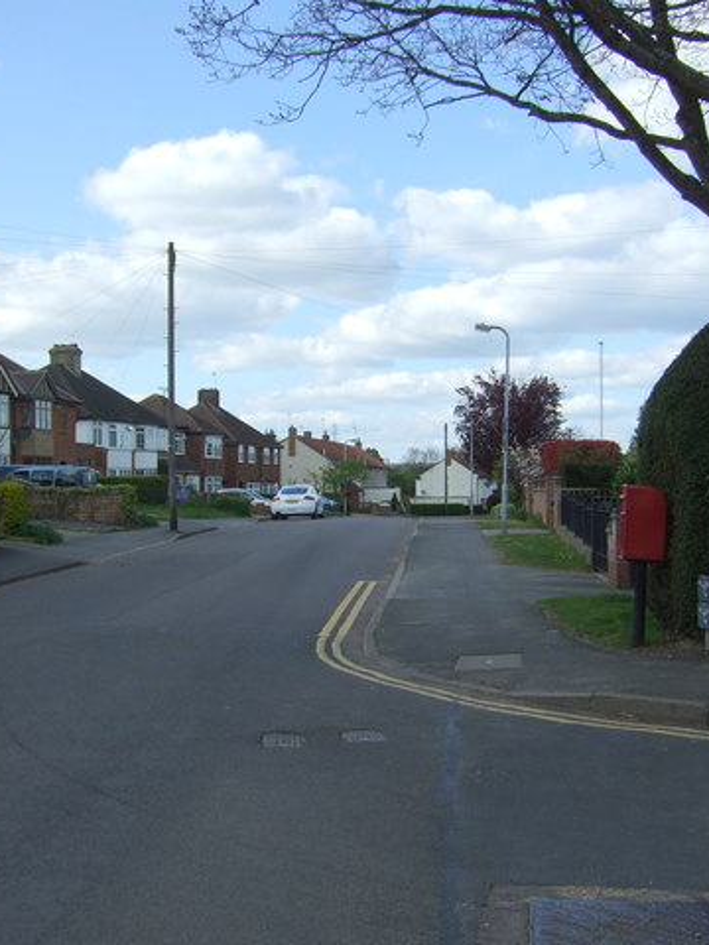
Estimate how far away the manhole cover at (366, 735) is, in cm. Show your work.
Opposite edges: (340, 737), (385, 736)
Physical size ≈ 32.2 cm
Size in pixels = √((385 - 340)² + (737 - 736)²) = 45 px
Focal length ≈ 1100 px
Distance = focal length · physical size / size in pixels = 1100 · 32.2 / 45 = 787.1 cm
